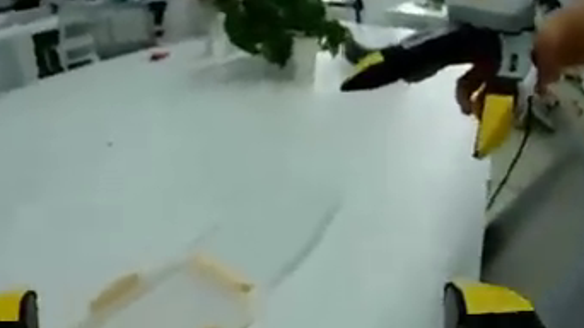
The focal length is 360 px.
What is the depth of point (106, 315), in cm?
28.5
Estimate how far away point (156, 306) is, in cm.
29.9
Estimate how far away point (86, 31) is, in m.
2.772
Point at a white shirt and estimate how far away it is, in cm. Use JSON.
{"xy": [190, 16], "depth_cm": 171.8}
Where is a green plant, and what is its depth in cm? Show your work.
Pixel: (270, 16)
Edge pixels: (226, 17), (340, 24)
Apparent size = √((340 − 226)² + (24 − 17)²) = 114 px
Real size ≈ 30.6 cm
Depth = focal length × real size ÷ apparent size = 360 × 30.6 ÷ 114 = 96.6 cm
